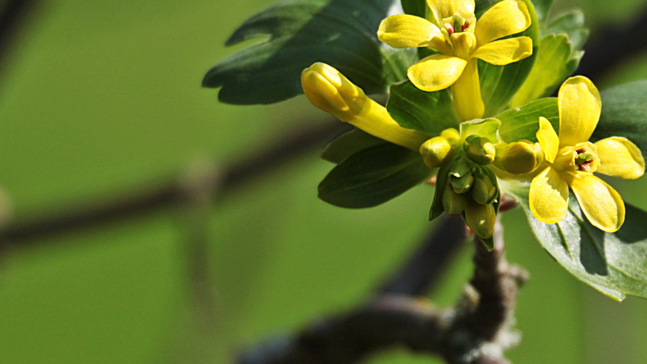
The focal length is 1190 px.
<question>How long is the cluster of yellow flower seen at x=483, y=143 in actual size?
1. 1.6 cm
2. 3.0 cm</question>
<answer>2.</answer>
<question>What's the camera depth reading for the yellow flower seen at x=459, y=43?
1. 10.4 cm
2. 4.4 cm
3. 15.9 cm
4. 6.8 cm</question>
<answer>1.</answer>
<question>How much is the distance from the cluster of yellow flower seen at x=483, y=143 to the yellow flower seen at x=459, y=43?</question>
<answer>0.9 cm</answer>
